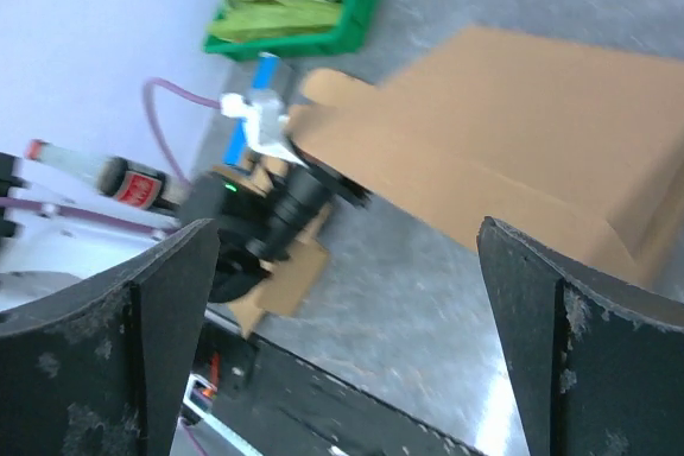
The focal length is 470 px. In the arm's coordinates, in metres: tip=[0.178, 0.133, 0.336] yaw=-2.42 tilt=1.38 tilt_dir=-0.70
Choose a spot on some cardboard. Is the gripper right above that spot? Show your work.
Cardboard: at (588, 146)
Where the gripper would land: (588, 327)
Error right in the image ≈ 0.050 m
Error up in the image ≈ 0.104 m
Image right, in the arm's axes = (cos(yaw), sin(yaw)) = (cos(-2.42), sin(-2.42)) = (-0.751, -0.661)
Image up, in the arm's axes = (-sin(yaw), cos(yaw)) = (0.661, -0.751)
Move = error right × image right + error up × image up = 0.050 × (-0.751, -0.661) + 0.104 × (0.661, -0.751) = (0.031, -0.111) m
Goal = tip + move = (0.178, 0.133) + (0.031, -0.111) = (0.209, 0.022) m
Distance to move = √(0.031² + (-0.111)²) = 0.115 m
Lined up (within 0.02 m)? 0.115 ≥ 0.02, so no
